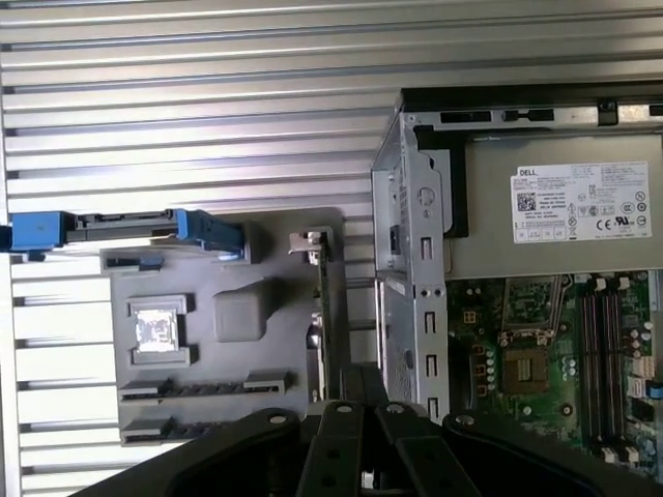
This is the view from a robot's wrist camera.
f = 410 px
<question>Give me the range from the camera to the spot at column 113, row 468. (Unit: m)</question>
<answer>0.381 metres.</answer>
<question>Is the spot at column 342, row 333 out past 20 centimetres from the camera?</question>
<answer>Yes.</answer>
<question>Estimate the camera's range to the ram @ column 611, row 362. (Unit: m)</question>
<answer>0.362 metres.</answer>
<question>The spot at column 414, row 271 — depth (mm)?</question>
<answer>209 millimetres.</answer>
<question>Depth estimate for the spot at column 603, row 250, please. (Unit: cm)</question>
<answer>22.5 centimetres.</answer>
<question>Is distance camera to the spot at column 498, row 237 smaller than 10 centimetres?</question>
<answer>No.</answer>
